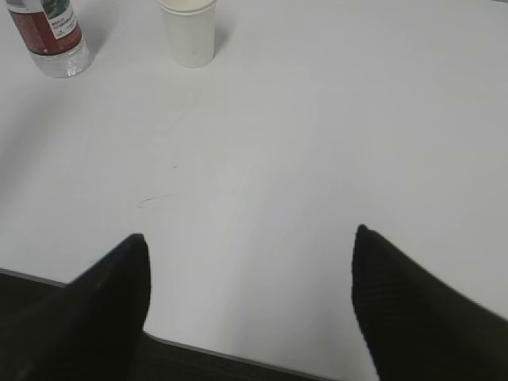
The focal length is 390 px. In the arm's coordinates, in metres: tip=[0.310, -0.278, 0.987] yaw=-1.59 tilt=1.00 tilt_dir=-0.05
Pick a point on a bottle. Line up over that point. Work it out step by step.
Bottle: pixel (46, 23)
Going straight down, the gripper lands at: (235, 363)
Offset right in the image ≈ -0.209 m
Offset up in the image ≈ 0.336 m
Image right, in the arm's axes = (cos(yaw), sin(yaw)) = (cos(-1.59), sin(-1.59)) = (-0.019, -1.000)
Image up, in the arm's axes = (-sin(yaw), cos(yaw)) = (1.000, -0.019)
Move = offset right × image right + offset up × image up = -0.209 × (-0.019, -1.000) + 0.336 × (1.000, -0.019) = (0.340, 0.203) m
Target = tip + move = (0.310, -0.278) + (0.340, 0.203) = (0.650, -0.075) m
Distance to move = √(0.340² + 0.203²) = 0.396 m
Lined up before moving (within 0.02 m)? 0.396 ≥ 0.02, so no
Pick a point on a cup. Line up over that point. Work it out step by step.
Cup: pixel (189, 19)
Going straight down, the gripper lands at: (235, 363)
Offset right in the image ≈ -0.055 m
Offset up in the image ≈ 0.348 m
Image right, in the arm's axes = (cos(yaw), sin(yaw)) = (cos(-1.59), sin(-1.59)) = (-0.019, -1.000)
Image up, in the arm's axes = (-sin(yaw), cos(yaw)) = (1.000, -0.019)
Move = offset right × image right + offset up × image up = -0.055 × (-0.019, -1.000) + 0.348 × (1.000, -0.019) = (0.349, 0.048) m
Target = tip + move = (0.310, -0.278) + (0.349, 0.048) = (0.659, -0.230) m
Distance to move = √(0.349² + 0.048²) = 0.352 m
Lined up before moving (within 0.02 m)? 0.352 ≥ 0.02, so no
